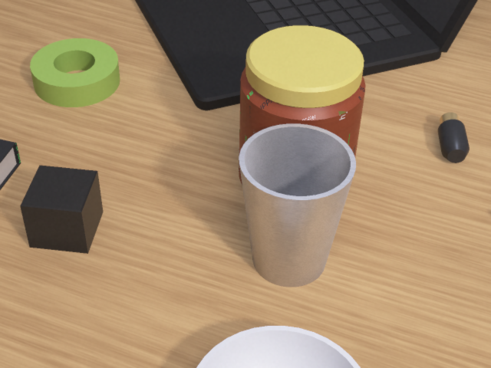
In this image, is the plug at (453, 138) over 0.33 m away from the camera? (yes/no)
Yes
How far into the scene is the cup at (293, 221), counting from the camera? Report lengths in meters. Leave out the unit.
0.449
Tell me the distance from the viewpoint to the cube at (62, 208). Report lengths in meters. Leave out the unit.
0.490
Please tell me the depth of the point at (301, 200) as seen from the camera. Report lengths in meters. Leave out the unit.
0.436
